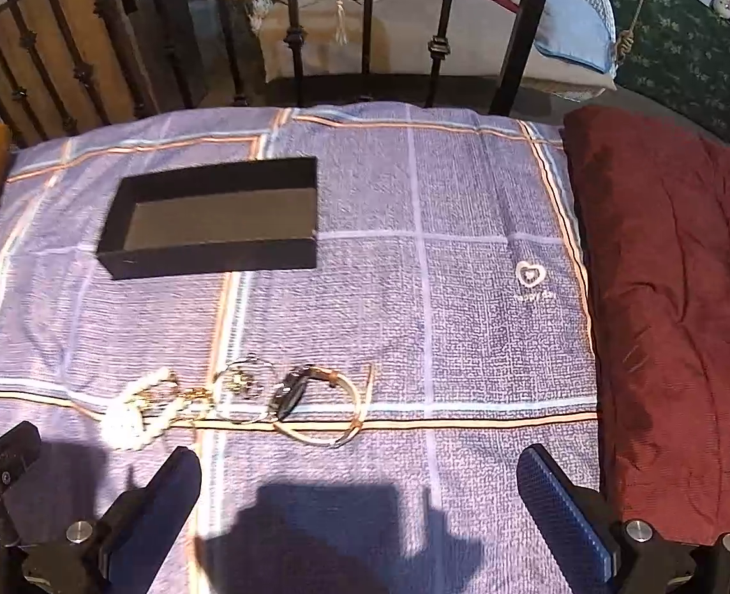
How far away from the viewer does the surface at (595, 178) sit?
13.2 in.
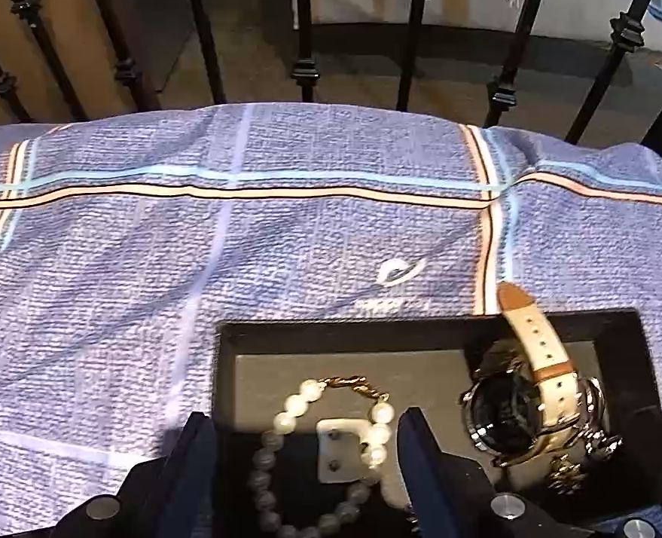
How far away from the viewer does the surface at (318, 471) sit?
7.4 in.
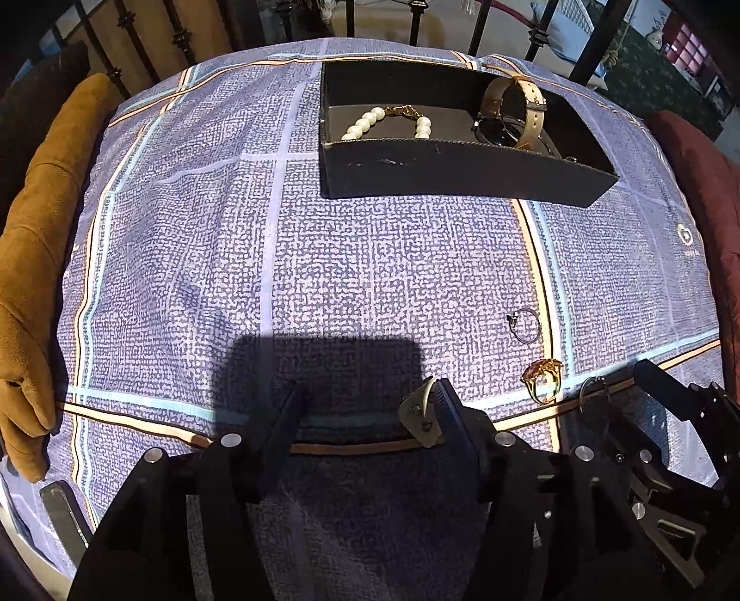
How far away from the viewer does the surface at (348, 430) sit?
4.6 in.
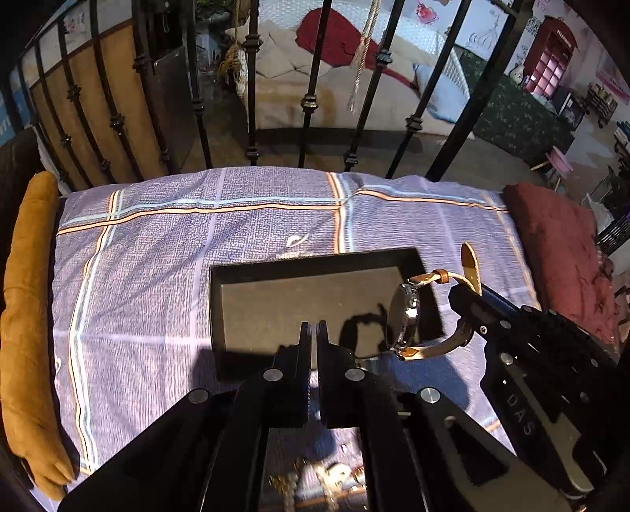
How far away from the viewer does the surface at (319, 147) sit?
43.4 in.
